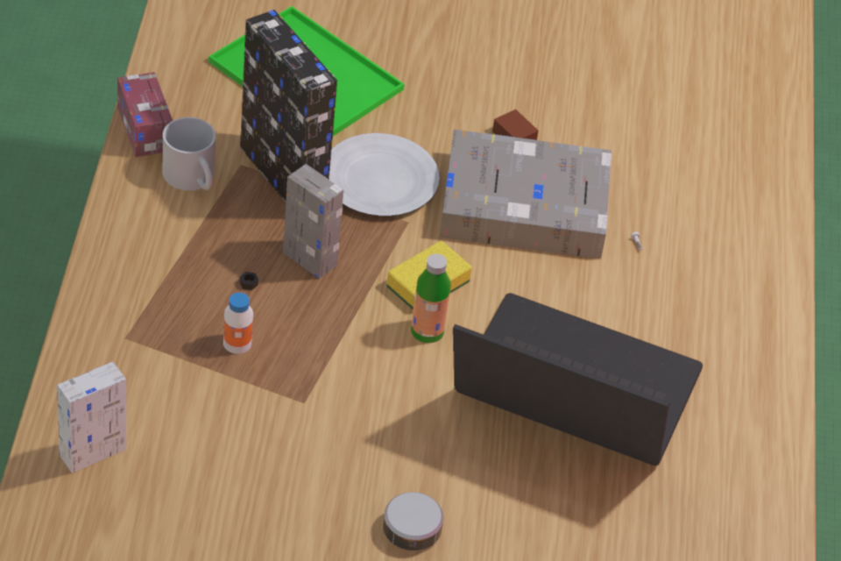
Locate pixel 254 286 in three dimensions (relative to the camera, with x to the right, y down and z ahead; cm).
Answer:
(-25.9, 0.9, 365.8)

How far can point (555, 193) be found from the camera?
378.6cm

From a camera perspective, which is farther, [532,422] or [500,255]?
[500,255]

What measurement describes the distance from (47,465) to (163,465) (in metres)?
0.166

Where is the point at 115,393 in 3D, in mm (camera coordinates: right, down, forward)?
(-431, 159, 3314)

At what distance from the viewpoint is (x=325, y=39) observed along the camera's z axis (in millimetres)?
4078

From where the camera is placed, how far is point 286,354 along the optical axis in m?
3.574

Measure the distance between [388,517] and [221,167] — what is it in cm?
77.9

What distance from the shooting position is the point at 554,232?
3.741m

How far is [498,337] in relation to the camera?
11.878 ft

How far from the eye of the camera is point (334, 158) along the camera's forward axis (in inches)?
151.90

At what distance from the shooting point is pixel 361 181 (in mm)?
3840

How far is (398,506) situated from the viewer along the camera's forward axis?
335.0cm

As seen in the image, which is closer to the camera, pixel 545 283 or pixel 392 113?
pixel 545 283

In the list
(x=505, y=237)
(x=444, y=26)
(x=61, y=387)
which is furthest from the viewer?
(x=444, y=26)

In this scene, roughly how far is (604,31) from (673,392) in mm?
848

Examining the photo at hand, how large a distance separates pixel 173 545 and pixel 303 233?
0.586 m

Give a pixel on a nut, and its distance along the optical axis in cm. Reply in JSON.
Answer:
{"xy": [249, 277], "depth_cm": 366.9}
